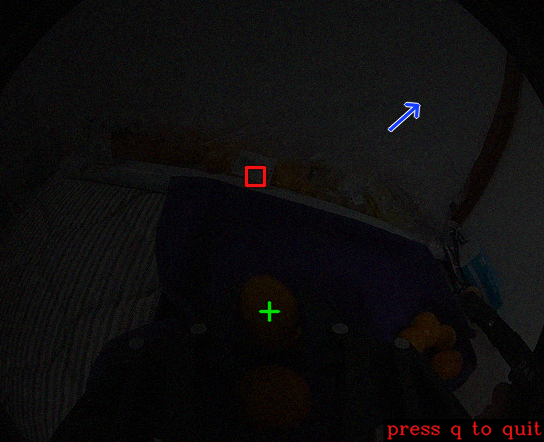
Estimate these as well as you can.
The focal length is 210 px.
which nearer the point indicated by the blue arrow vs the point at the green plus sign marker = The point at the green plus sign marker.
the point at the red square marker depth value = 265 mm.
